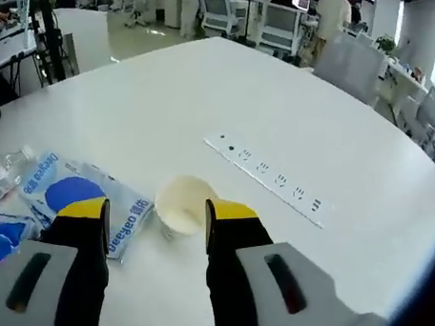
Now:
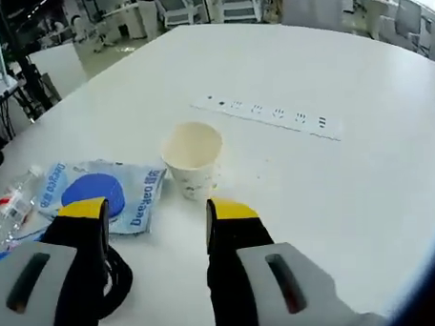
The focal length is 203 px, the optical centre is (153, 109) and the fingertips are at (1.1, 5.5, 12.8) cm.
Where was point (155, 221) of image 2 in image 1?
[129, 253]
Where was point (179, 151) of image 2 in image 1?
[172, 203]
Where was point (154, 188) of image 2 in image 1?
[137, 219]
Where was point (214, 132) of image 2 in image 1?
[211, 192]
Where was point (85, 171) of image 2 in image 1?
[76, 172]
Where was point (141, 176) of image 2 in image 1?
[129, 202]
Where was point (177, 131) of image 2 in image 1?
[177, 181]
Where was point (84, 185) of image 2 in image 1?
[72, 186]
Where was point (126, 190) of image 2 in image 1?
[112, 210]
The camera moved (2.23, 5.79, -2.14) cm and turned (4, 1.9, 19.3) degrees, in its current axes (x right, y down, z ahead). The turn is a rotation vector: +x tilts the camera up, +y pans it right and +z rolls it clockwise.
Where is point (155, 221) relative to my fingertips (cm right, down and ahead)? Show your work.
Same point in image 1: (129, 253)
Lens distortion: too large to triangulate
Depth by eye ≈ 22.5 cm
Right of the camera ≈ 0.3 cm
Down from the camera ≈ 14.0 cm
Offset = (right, down, depth) - fingertips = (0.3, 14.0, 22.5) - (1.1, 5.5, 12.8) = (-0.8, 8.5, 9.7) cm
Between the fingers? no
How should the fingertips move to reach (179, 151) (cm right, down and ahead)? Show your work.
Same point in image 1: (172, 203)
Lens distortion: too large to triangulate
Depth by eye ≈ 23.5 cm
Right of the camera = (x - centre x) × depth / focal length = (179 - 153) × 23.5 / 203 = 3.0 cm
Down from the camera = (y - centre y) × depth / focal length = (151 - 109) × 23.5 / 203 = 4.9 cm
Offset = (right, down, depth) - fingertips = (3.0, 4.9, 23.5) - (1.1, 5.5, 12.8) = (1.9, -0.6, 10.7) cm
Between the fingers? no
